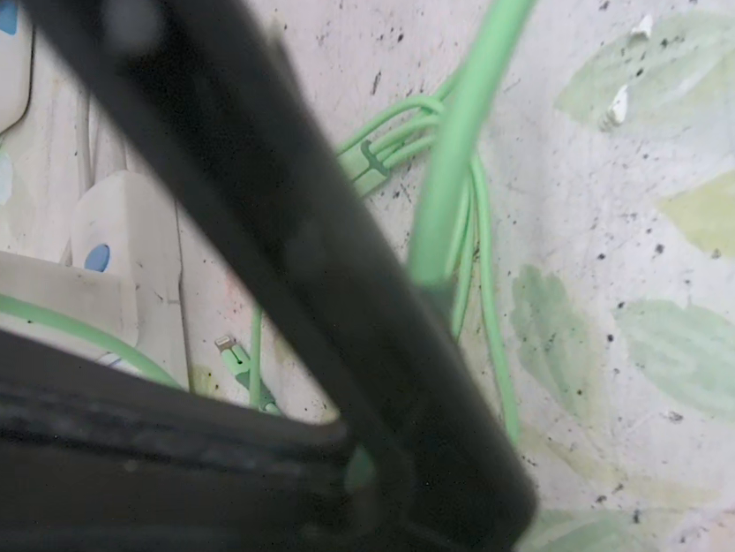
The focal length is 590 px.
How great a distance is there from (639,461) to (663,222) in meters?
0.061

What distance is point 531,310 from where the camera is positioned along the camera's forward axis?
0.588ft

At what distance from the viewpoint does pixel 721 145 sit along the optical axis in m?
0.155

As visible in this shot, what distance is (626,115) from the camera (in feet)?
0.564

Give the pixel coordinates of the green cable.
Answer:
(478, 71)

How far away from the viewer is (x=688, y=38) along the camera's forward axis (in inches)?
6.51

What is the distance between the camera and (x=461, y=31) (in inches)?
8.47

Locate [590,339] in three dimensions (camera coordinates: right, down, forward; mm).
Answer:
(64, 17, 166)

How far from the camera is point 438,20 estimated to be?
0.222m

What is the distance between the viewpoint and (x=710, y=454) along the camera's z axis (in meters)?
0.142

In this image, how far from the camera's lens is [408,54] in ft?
0.753

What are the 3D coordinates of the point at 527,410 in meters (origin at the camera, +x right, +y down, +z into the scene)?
(0.048, 0.038, 0.174)
